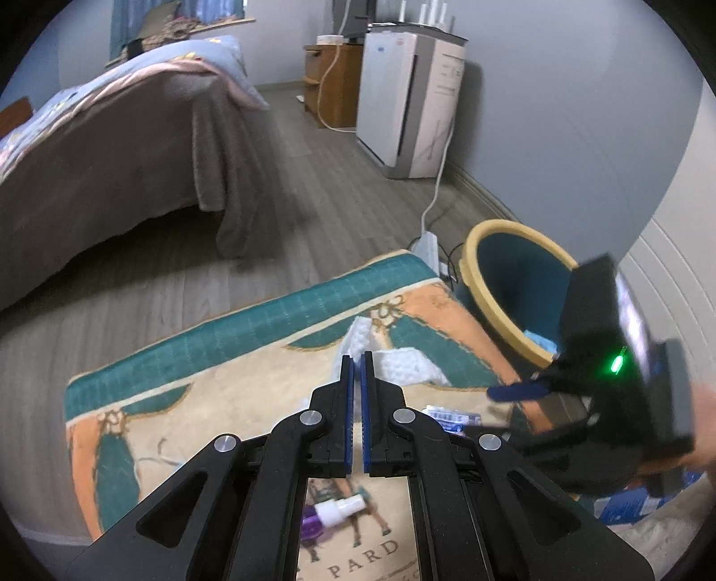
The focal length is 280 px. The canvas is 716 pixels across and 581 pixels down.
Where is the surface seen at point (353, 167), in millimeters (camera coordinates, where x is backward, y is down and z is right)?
(-1001, -503, -20)

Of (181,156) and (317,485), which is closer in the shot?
(317,485)

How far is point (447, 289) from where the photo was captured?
1.078ft

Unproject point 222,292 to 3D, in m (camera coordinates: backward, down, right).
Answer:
(-0.580, -0.006, -0.312)

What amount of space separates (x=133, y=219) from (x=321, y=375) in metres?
0.621

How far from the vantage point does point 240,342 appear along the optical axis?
0.824ft

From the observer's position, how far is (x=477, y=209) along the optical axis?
0.902m

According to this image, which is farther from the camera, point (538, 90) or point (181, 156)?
point (538, 90)

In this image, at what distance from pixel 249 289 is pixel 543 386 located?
0.581 m

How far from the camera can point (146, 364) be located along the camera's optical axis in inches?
8.60

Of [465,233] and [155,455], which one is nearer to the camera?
[155,455]

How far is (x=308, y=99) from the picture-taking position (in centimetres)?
134.7

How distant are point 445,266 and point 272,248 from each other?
442 millimetres

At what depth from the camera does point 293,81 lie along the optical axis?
7.377 feet

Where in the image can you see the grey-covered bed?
(112, 170)

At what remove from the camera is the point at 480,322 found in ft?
1.001

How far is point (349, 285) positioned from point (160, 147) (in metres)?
0.518

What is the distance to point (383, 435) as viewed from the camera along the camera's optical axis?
0.075 metres
